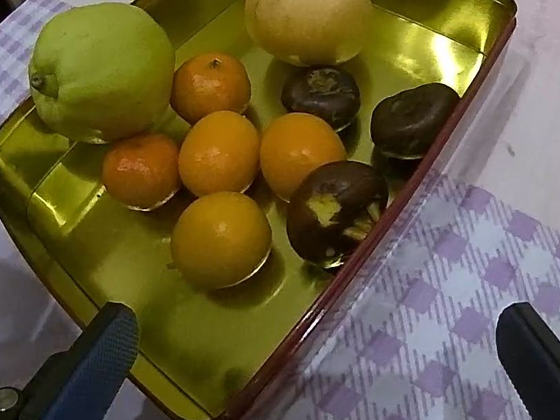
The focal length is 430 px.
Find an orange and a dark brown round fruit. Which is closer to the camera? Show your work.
Orange: at (298, 142), depth ~ 17.1 cm
Dark brown round fruit: at (337, 204), depth ~ 15.0 cm
Compare the depths: 15.0 < 17.1
Answer: dark brown round fruit
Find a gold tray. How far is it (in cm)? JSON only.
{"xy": [209, 349], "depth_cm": 16.2}
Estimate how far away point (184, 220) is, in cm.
16.0
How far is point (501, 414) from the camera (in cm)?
14.1
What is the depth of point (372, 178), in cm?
15.7
